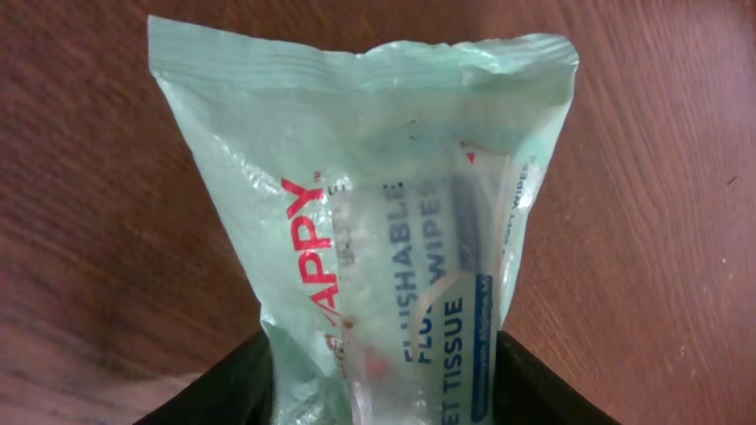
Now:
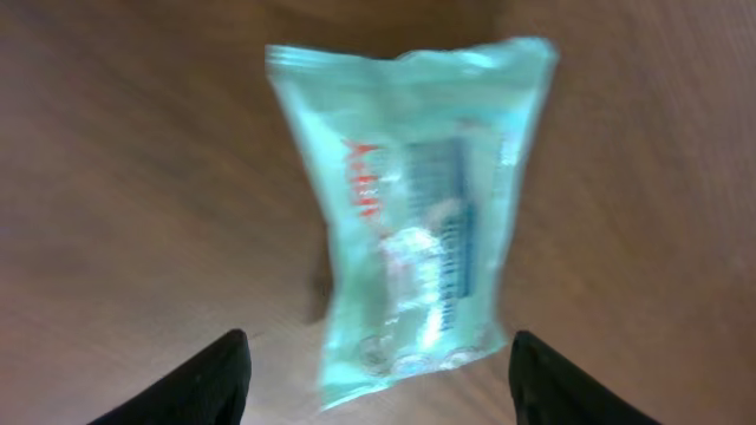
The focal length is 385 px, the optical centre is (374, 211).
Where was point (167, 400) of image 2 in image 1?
on the gripper
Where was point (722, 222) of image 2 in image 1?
[669, 310]
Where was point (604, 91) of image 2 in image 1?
[565, 188]
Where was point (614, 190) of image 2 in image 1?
[576, 295]
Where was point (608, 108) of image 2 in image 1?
[570, 206]
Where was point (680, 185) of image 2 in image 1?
[636, 279]
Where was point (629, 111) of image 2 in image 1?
[589, 208]
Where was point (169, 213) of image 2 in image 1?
out of view
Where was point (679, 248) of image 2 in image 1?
[635, 343]
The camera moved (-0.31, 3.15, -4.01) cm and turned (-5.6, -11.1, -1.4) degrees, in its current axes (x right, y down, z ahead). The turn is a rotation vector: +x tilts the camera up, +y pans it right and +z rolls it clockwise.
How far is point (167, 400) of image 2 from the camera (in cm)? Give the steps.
In image 1: it moves with the camera, so can't triangulate
Depth by eye ≈ 6.2 cm
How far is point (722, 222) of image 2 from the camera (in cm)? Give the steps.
In image 1: (669, 310)
Lens distortion: small
Without the rotation = (669, 310) rotated by (5.6, 11.1, 1.4) degrees = (797, 295)
Shift in x = 797 - 722 = 75 px
Pixels from centre = 797 - 374 = 423 px
Depth = (focal length × move right - pixels from centre × move ahead) / shift = (385 × (-0.31) - 423 × (-4.01)) / 75 = (-119.35 - (-1696.23)) / 75 = 1576.88 / 75 = 21.0 cm
